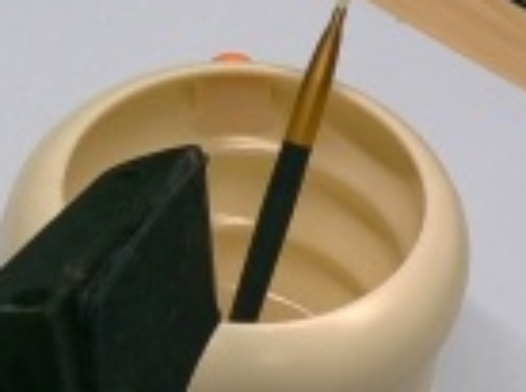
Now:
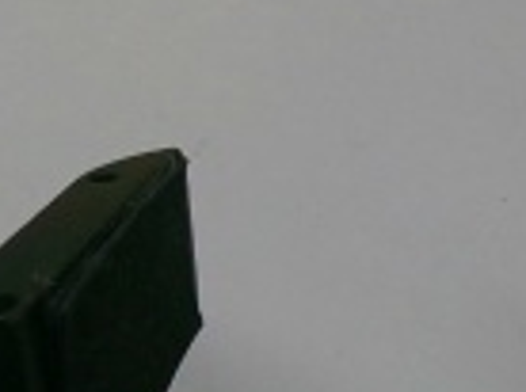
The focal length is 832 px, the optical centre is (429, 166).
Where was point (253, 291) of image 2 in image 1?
out of view
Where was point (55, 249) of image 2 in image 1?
on the gripper
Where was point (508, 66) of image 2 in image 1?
out of view
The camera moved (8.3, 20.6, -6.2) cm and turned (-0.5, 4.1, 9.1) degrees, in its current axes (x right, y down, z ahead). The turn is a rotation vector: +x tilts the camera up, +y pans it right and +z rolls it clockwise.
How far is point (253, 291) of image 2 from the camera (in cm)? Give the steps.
Match in image 1: out of view, so can't triangulate
Depth by eye: about 16.7 cm
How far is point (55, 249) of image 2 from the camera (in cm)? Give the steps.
Match in image 1: it moves with the camera, so can't triangulate
Depth by eye: about 7.4 cm
